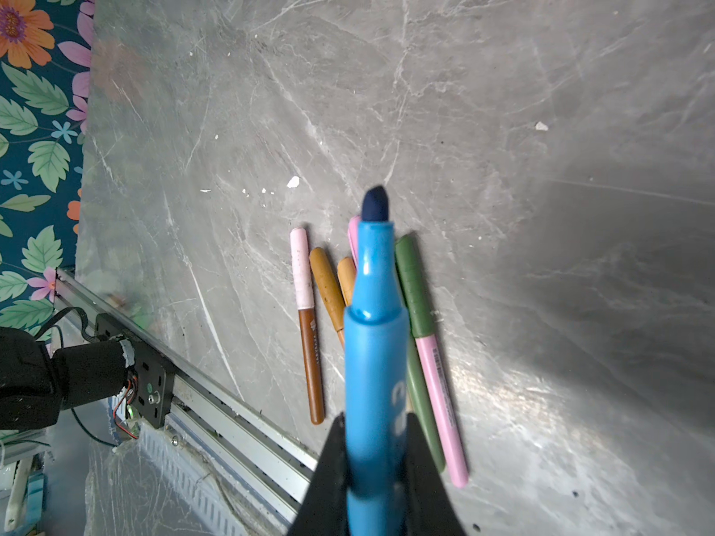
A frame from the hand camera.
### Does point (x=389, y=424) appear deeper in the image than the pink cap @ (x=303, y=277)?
no

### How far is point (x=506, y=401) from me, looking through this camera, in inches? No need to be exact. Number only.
6

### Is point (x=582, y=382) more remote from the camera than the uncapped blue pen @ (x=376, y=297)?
yes

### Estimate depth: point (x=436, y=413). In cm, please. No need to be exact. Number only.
17

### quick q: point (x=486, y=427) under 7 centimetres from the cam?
no

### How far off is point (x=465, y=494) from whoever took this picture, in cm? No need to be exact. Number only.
18

